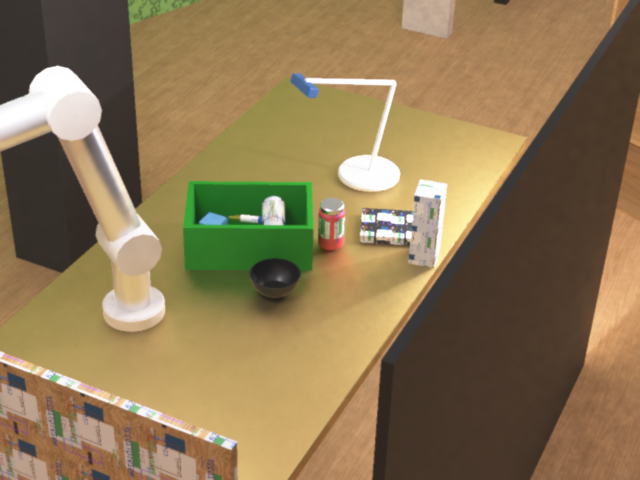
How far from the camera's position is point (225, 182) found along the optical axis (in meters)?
2.880

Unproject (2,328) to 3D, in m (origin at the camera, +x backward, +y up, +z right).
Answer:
(-2.594, -0.194, -0.695)

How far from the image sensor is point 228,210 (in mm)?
2917

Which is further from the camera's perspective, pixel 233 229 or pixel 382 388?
pixel 233 229

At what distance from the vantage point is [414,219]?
2.756 m

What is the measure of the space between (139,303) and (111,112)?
146.3 cm

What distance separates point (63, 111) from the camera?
7.296ft

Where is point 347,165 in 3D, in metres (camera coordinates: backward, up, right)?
(-3.155, 0.198, 0.073)

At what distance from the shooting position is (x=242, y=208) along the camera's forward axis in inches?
114.77

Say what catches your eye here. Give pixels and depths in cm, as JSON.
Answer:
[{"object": "bowl", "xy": [275, 277], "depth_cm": 275.6}, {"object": "jar", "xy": [331, 224], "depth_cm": 281.5}]

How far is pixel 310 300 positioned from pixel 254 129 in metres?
0.790

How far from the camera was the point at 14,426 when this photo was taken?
2.159 metres

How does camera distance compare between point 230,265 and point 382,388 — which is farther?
point 230,265

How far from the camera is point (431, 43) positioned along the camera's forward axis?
5.518 m

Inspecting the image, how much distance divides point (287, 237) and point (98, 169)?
54.9 centimetres

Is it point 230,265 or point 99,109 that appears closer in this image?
point 99,109

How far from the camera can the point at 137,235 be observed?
2468mm

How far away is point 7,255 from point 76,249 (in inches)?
11.43
